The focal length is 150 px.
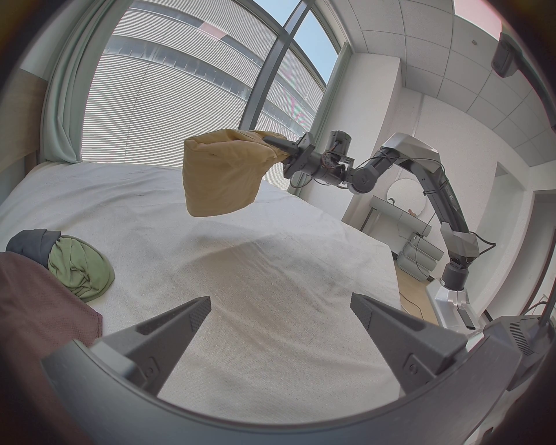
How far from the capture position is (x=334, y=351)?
0.198m

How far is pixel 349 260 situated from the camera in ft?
1.748

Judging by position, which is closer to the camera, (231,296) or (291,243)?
(231,296)

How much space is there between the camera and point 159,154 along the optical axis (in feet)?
2.856

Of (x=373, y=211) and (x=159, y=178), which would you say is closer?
(x=159, y=178)

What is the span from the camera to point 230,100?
1.085 meters

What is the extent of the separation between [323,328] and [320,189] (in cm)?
200.2

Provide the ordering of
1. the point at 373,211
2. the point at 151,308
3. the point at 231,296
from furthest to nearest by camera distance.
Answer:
the point at 373,211
the point at 231,296
the point at 151,308

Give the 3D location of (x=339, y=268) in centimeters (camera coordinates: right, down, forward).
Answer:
(20.3, 14.9, 46.0)

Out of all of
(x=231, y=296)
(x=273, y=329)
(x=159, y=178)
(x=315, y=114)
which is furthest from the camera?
(x=315, y=114)

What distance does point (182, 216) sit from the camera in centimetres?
40.7

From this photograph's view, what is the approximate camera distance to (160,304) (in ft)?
0.572

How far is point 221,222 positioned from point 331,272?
37.9 cm

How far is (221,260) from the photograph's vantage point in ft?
1.036

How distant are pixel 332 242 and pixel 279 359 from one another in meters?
0.526

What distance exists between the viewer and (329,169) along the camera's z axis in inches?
13.28

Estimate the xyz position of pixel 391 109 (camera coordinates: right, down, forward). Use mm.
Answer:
(1648, -1639, 1519)

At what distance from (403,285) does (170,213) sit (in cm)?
230.1

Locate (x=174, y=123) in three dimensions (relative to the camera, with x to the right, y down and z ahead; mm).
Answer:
(-762, -732, 844)

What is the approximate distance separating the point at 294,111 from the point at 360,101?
962 millimetres

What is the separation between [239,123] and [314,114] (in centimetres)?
113.1

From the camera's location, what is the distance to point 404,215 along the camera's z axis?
1764 millimetres

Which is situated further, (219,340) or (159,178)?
(159,178)
